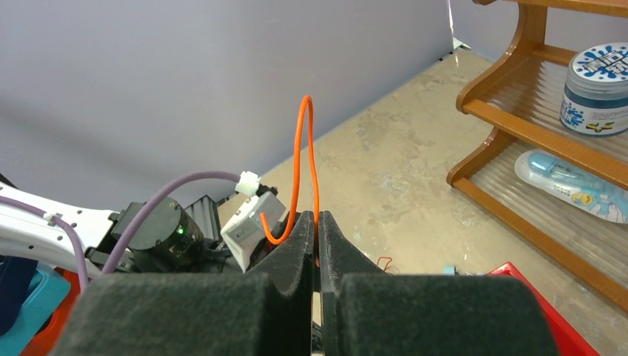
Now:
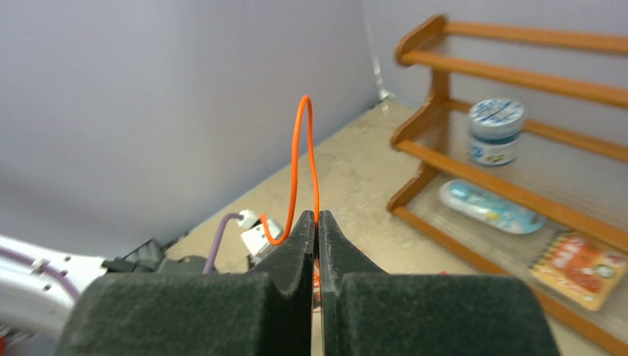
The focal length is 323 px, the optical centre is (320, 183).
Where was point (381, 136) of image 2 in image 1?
[448, 94]
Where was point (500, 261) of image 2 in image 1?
[586, 254]
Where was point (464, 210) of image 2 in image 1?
[545, 187]
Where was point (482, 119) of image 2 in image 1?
[588, 73]
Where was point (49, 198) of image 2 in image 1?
[112, 153]
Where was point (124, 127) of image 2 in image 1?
[173, 84]
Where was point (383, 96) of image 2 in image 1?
[455, 45]
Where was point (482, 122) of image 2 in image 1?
[587, 76]
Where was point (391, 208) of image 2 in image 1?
[452, 180]
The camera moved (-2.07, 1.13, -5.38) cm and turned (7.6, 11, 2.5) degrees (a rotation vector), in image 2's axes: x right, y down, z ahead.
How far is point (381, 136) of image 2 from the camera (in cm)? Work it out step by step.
Match in image 1: (448, 94)
Lens distortion: small
Without the rotation = (448, 94) rotated by (-7.6, -11, -2.5) degrees = (375, 139)
Disparity in x = 375 - 381 = -6 px, too small to triangulate
Depth ≈ 80.1 cm
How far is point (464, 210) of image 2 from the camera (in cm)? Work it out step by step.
Match in image 1: (545, 187)
Lens distortion: small
Without the rotation = (545, 187) rotated by (-7.6, -11, -2.5) degrees = (465, 220)
Disparity in y = 220 - 210 = 10 px
Pixels from centre = 220 - 183 = 37 px
Depth = (focal length · move down - pixels from centre · move ahead) / disparity = (323 · 1.13 - 37 · (-5.38)) / 10 = (364.99 - (-199.06)) / 10 = 564.05 / 10 = 56.4 cm
